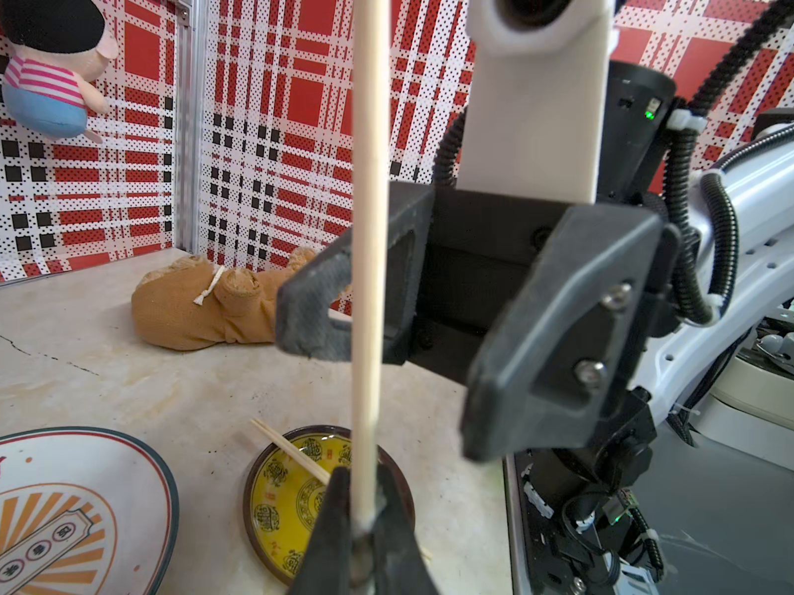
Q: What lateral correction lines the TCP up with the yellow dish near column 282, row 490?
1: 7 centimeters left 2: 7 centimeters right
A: 1: 7 centimeters left
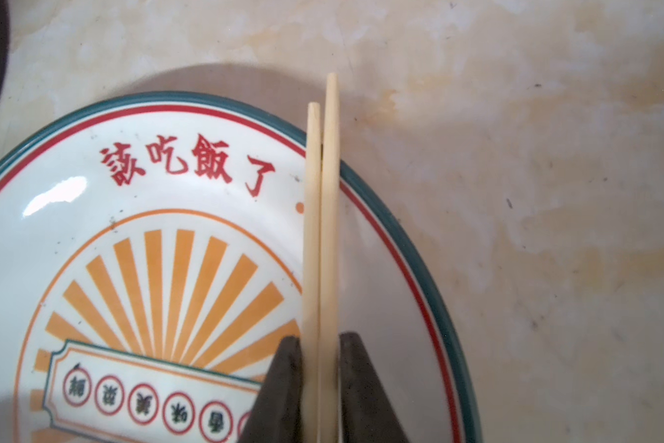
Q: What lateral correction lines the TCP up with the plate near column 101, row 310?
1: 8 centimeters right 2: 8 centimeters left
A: 2: 8 centimeters left
